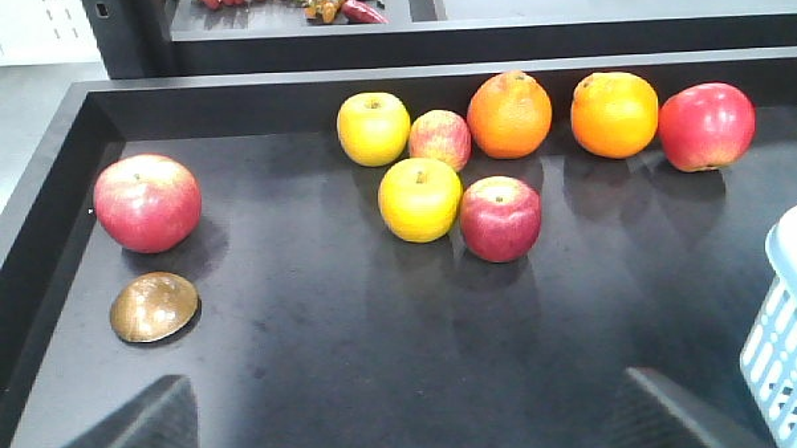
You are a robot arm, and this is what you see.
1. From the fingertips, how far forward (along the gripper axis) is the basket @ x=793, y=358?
275 millimeters forward.
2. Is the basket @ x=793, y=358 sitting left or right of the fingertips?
Right, as far as I can tell.
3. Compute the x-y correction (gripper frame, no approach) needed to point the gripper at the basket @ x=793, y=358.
Go 258 millimeters right and 156 millimeters down.
